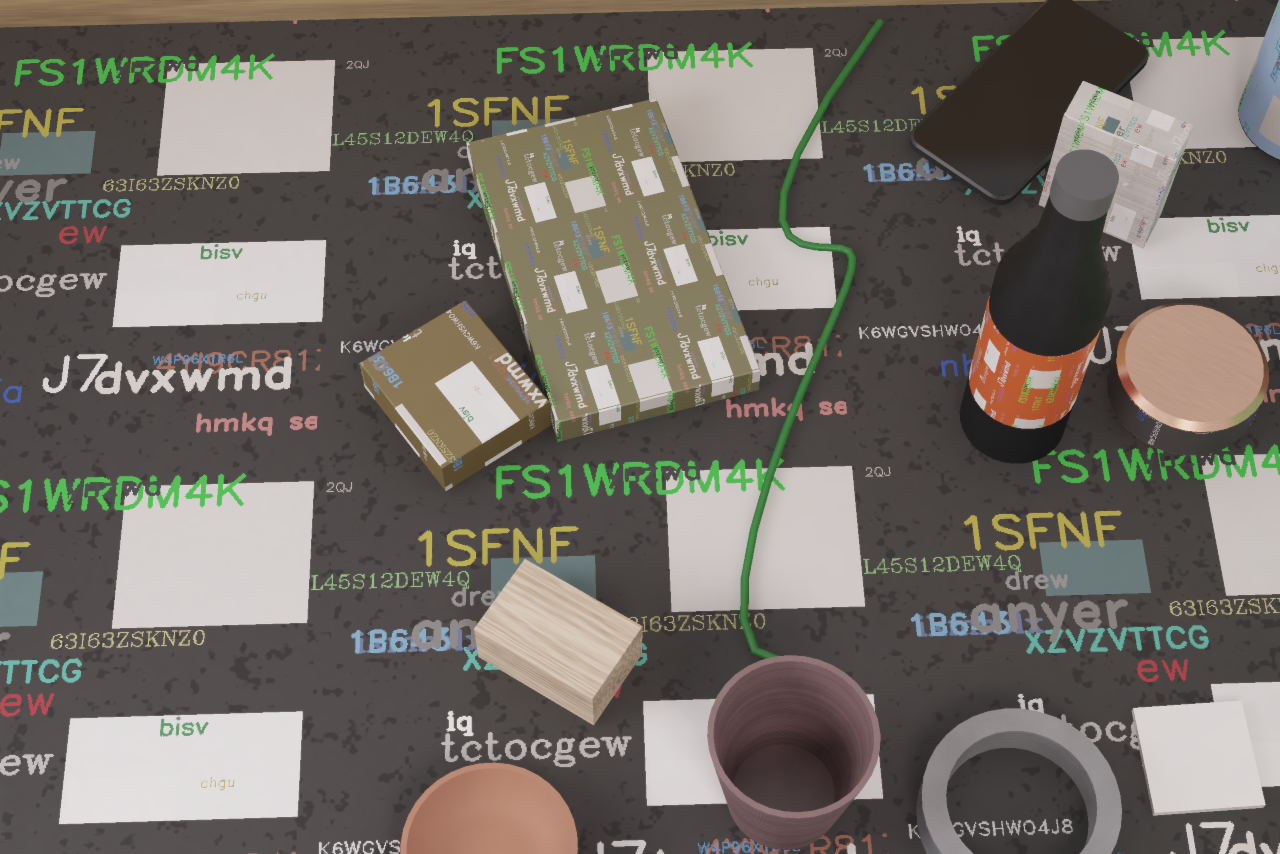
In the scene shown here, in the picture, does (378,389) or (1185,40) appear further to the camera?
(1185,40)

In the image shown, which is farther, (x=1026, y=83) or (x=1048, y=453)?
(x=1026, y=83)

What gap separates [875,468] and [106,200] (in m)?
0.491

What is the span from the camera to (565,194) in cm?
125.3

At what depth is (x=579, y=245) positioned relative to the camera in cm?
123.5

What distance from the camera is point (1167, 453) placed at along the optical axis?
119.2cm

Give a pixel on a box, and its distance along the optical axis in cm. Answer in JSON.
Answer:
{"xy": [1132, 149], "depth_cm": 119.6}

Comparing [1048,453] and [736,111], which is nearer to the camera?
[1048,453]

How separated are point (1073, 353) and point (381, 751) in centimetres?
41.5

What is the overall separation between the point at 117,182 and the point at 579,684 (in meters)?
0.449

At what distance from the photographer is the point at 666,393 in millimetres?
1185

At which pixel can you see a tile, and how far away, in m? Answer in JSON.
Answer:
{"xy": [1197, 758], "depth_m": 1.098}

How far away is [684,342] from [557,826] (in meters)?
0.291

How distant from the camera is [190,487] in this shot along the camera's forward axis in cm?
118.1

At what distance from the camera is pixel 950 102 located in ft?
4.285

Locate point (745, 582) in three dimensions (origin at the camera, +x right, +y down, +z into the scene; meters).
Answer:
(0.057, 0.084, 1.147)

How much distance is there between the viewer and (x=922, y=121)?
51.14 inches

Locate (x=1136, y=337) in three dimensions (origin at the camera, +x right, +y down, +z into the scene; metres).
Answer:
(0.280, -0.050, 1.189)

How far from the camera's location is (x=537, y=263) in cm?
122.9
